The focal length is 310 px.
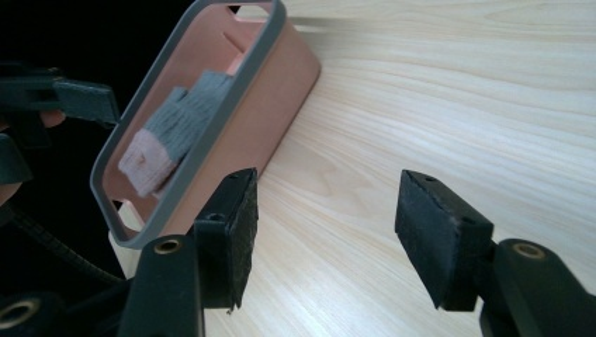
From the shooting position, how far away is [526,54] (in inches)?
8.37

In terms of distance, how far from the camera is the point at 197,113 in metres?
0.311

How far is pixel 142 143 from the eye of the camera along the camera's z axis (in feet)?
1.070

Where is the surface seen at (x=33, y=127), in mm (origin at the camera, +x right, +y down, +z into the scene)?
(-178, -28, 203)

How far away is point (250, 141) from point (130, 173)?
0.447 feet

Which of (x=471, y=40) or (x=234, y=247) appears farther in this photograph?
(x=471, y=40)

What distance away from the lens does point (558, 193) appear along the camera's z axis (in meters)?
0.174

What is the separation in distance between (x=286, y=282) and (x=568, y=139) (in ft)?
0.724

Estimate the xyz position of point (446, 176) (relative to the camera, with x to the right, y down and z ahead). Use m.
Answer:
(0.105, 0.005, 0.214)

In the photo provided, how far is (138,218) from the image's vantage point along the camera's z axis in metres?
0.361

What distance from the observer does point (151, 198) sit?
15.57 inches

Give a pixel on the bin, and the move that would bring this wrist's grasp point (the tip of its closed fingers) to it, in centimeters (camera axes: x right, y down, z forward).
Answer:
(267, 48), offset (-3.5, -11.0, 15.1)

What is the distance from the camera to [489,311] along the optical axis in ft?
0.218

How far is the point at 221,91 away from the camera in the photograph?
32.1cm

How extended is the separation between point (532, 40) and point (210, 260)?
0.853 ft

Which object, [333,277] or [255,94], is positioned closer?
[333,277]

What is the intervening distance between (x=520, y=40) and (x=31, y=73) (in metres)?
0.340

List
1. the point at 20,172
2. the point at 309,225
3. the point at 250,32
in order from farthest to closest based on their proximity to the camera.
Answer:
the point at 250,32
the point at 309,225
the point at 20,172
